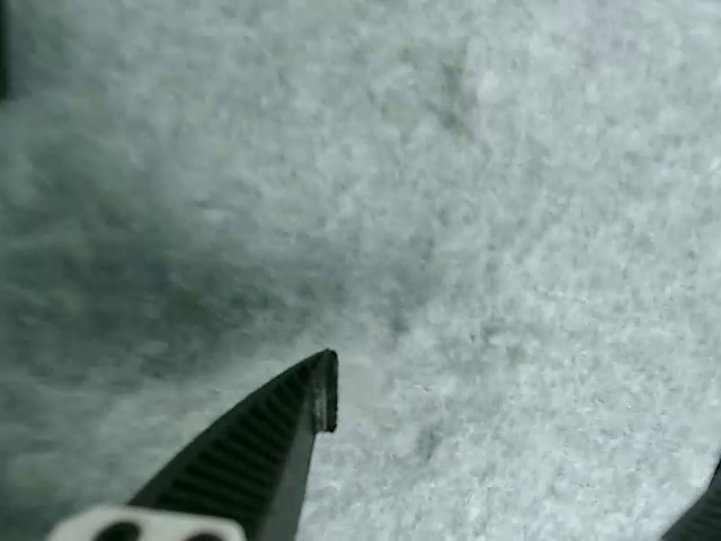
Give the depth of the point at column 292, row 328 relative to the camera. In cm, please.
17
What's the z-distance of the point at column 174, row 407 from the camera (cm)?
16
How far from the camera would you say the point at column 383, row 455 is (cm)?
17
Quick one: the point at column 460, row 419 or the point at column 652, row 40, which is farther out from the camera?
point at column 652, row 40
Estimate the real-world distance between the point at column 460, row 419 and the point at column 174, row 407. In cm, please.
9
Measure the point at column 383, row 455 to the point at column 527, row 191, straight line. In cm, please.
11
